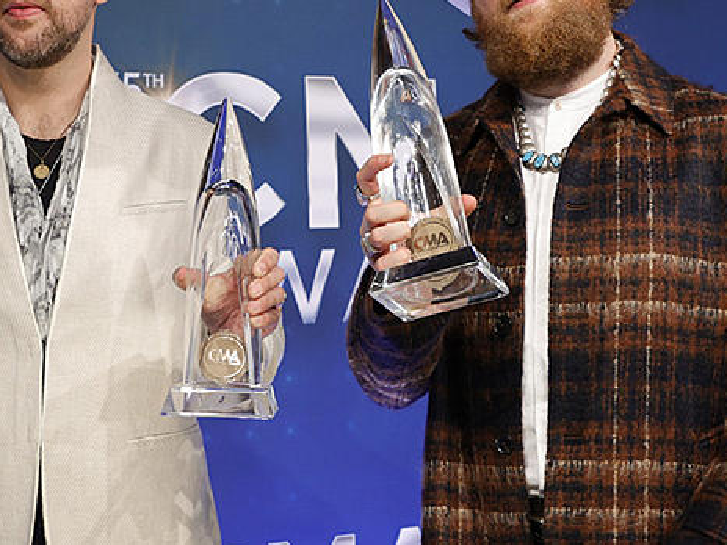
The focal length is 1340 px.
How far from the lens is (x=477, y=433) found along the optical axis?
1.84 m

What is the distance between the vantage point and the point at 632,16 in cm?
362

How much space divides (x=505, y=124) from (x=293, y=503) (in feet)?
5.13

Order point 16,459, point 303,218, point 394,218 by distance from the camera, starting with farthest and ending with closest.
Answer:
point 303,218, point 16,459, point 394,218

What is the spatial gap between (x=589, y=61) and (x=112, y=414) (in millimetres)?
839

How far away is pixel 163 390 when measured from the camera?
195cm

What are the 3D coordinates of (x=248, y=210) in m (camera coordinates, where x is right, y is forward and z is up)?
(-0.16, 1.84, 0.09)

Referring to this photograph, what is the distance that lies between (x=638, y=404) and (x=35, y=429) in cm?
83

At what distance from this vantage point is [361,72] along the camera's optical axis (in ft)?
10.8

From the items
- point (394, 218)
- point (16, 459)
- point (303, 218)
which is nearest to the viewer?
point (394, 218)

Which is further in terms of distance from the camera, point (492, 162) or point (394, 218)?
point (492, 162)

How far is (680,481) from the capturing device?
1740 millimetres

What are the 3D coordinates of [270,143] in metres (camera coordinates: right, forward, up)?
(-0.22, 3.18, 0.31)

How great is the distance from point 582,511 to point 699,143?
1.69ft

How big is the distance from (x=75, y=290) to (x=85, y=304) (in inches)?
1.0

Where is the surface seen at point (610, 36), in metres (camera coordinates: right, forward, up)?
(0.35, 1.93, 0.34)

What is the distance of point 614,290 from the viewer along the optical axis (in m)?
1.76

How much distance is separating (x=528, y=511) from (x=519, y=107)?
1.91ft

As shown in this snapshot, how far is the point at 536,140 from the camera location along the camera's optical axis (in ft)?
6.26

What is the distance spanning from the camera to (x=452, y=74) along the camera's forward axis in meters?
3.43

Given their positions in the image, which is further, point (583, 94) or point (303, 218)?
point (303, 218)

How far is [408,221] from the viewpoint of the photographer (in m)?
1.60
